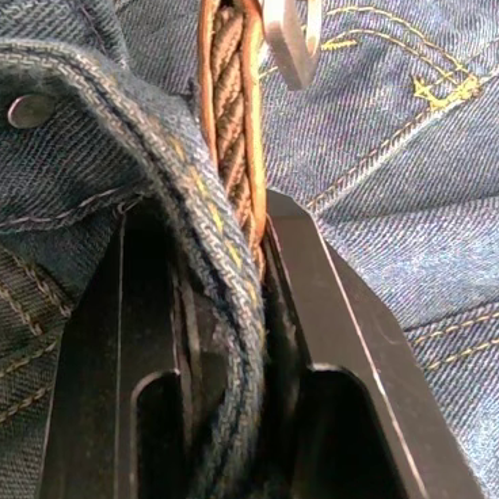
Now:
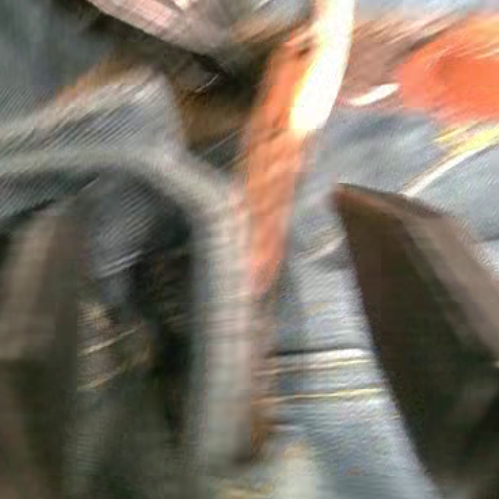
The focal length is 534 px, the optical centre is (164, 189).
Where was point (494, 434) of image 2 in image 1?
on the gripper
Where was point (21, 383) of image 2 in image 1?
on the gripper
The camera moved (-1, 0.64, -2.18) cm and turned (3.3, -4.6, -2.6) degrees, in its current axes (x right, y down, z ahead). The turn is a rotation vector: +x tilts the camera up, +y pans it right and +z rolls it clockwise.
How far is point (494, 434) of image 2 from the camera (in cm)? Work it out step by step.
Same point in image 1: it moves with the camera, so can't triangulate
Estimated depth ≈ 6.4 cm
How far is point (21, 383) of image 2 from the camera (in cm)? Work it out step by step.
Same point in image 1: it moves with the camera, so can't triangulate
Estimated depth ≈ 6.1 cm
